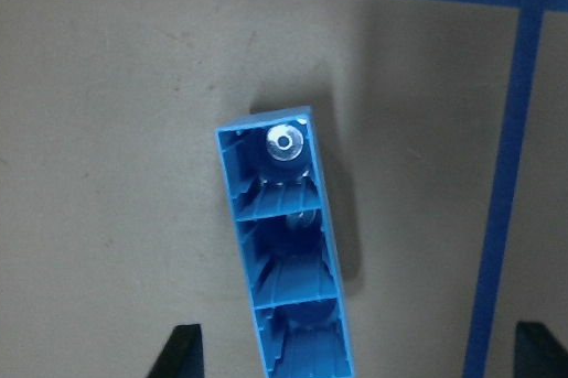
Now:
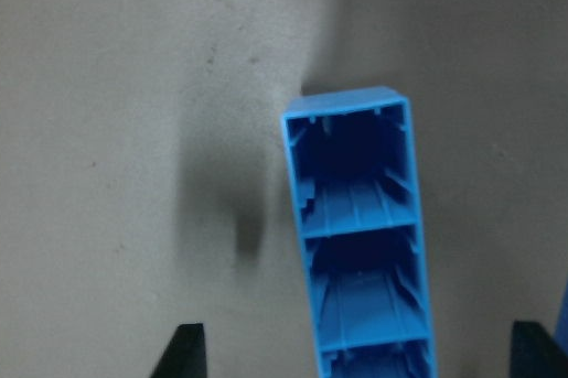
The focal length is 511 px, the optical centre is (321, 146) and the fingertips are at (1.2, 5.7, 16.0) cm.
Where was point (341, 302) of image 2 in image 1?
[278, 274]
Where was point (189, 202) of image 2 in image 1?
[163, 202]
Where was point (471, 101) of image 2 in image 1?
[388, 115]
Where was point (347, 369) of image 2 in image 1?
[289, 333]
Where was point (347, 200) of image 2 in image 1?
[277, 194]
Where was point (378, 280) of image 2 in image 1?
[310, 258]
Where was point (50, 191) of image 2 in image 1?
[52, 197]
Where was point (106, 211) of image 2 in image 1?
[97, 212]
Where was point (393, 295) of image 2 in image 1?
[317, 268]
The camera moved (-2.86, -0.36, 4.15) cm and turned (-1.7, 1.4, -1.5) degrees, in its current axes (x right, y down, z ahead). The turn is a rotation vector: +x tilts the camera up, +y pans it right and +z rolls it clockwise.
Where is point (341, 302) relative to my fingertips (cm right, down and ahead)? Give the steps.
In image 1: (278, 274)
Lens distortion: small
Corrected for the turn = (278, 274) rotated by (1.7, -1.4, 1.5) degrees = (263, 257)
Parallax in x = 263 − 341 = -78 px
Pixels from centre = 263 − 321 = -58 px
Depth = (focal length × move right − pixels from centre × move ahead) / parallax = (511 × (-2.86) − (-58) × 4.15) / (-78) = (-1461.46 − (-240.7)) / (-78) = -1220.76 / (-78) = 15.7 cm
Right of the camera = (x − centre x) × depth / focal length = (341 − 321) × 15.7 / 511 = 0.6 cm
Down from the camera = (y − centre y) × depth / focal length = (302 − 146) × 15.7 / 511 = 4.8 cm
Offset = (right, down, depth) − fingertips = (0.6, 4.8, 15.7) − (1.2, 5.7, 16.0) = (-0.6, -0.9, -0.3) cm
Is that point where the fingertips would close? maybe
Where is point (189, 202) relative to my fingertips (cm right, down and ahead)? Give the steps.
In image 1: (163, 202)
Lens distortion: small
Corrected for the turn = (163, 202) rotated by (1.7, -1.4, 1.5) degrees = (148, 183)
Parallax in x = 148 − 189 = -41 px
Pixels from centre = 148 − 321 = -173 px
Depth = (focal length × move right − pixels from centre × move ahead) / parallax = (511 × (-2.86) − (-173) × 4.15) / (-41) = (-1461.46 − (-717.95)) / (-41) = -743.51 / (-41) = 18.1 cm
Right of the camera = (x − centre x) × depth / focal length = (189 − 321) × 18.1 / 511 = -4.7 cm
Down from the camera = (y − centre y) × depth / focal length = (202 − 146) × 18.1 / 511 = 2.0 cm
Offset = (right, down, depth) − fingertips = (-4.7, 2.0, 18.1) − (1.2, 5.7, 16.0) = (-5.9, -3.7, 2.1) cm
Is that point where the fingertips would close? no
